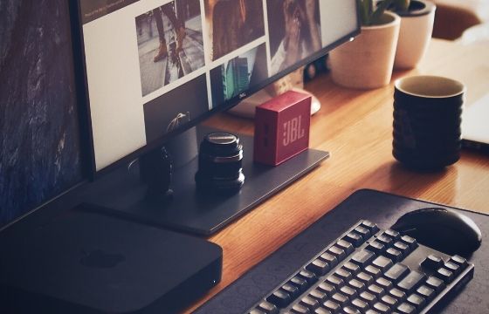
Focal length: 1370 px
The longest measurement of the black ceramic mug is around 0.4 ft.
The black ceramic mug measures 0.3 ft across.
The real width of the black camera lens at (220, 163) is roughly 0.2 ft.
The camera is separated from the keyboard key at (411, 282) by 4.7 ft.
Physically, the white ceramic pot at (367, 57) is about 0.4 ft in length.
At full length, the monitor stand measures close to 1.0 ft.
